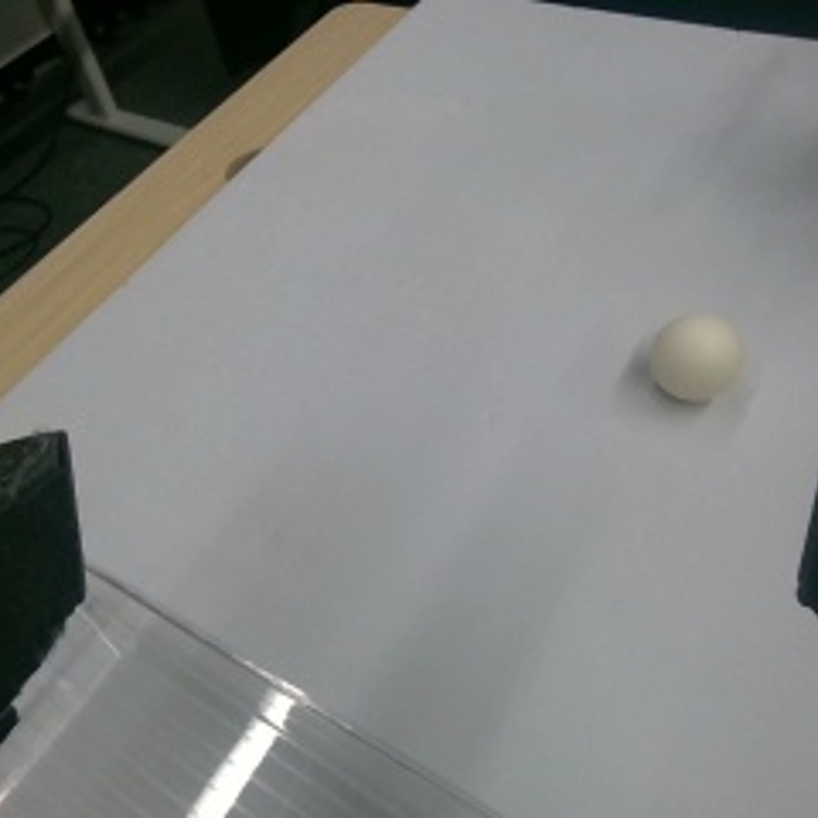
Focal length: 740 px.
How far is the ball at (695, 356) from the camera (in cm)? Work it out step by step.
Physical size ≈ 4.1 cm
Edge pixels: (658, 389), (730, 327)
Size in the image = √((730 - 658)² + (389 - 327)²) = 95 px
Distance from the camera = focal length × physical size / size in the image = 740 × 4.1 / 95 = 31.9 cm
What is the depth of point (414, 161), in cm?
49.9
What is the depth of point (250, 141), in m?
0.575
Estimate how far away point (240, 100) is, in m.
0.619
